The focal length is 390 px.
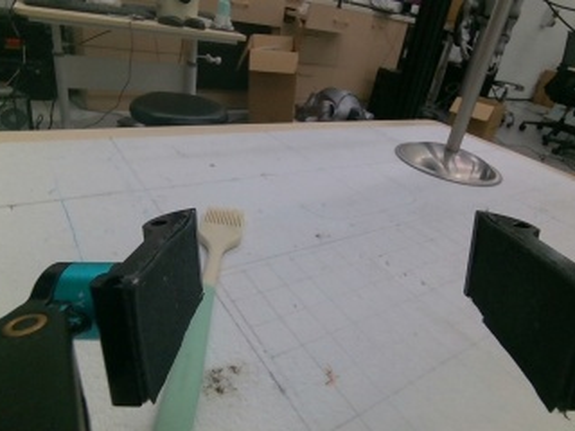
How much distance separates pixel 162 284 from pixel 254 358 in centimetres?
14.4

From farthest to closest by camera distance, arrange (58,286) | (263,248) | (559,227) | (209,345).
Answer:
(559,227), (263,248), (209,345), (58,286)

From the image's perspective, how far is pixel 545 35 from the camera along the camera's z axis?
3.72 metres

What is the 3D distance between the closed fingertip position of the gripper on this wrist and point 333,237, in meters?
0.21

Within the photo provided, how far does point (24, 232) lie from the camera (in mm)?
269

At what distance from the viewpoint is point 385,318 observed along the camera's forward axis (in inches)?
9.69

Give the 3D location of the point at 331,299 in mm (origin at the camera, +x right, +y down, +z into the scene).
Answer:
(29, 55, 255)

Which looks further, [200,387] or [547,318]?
[200,387]

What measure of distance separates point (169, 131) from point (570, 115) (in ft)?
14.27

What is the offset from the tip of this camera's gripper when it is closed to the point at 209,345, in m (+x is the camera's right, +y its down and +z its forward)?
(-0.054, 0.062, 0.095)

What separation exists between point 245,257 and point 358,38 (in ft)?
10.45

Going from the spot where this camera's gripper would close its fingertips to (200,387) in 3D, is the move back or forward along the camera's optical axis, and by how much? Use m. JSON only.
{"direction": "forward", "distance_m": 0.073}

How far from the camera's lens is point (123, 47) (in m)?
2.08

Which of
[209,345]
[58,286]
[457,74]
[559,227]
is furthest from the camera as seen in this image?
[457,74]

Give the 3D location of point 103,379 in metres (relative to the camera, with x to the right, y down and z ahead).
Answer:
(-0.085, 0.076, 0.182)

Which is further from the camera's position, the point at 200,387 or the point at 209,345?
the point at 209,345

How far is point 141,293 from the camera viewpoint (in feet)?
0.22

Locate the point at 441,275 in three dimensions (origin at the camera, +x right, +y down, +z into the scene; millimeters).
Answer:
(119, 47, 298)

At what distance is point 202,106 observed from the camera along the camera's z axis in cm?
133.9

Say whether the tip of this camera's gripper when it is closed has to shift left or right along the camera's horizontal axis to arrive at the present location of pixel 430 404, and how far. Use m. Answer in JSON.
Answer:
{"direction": "right", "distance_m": 0.061}

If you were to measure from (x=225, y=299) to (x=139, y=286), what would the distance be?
0.587ft

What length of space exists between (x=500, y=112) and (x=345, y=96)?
4.079ft

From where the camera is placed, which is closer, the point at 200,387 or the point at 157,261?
the point at 157,261

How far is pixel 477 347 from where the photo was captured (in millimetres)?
236

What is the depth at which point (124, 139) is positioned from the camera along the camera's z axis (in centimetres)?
43.9

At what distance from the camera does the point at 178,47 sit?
213.6 centimetres
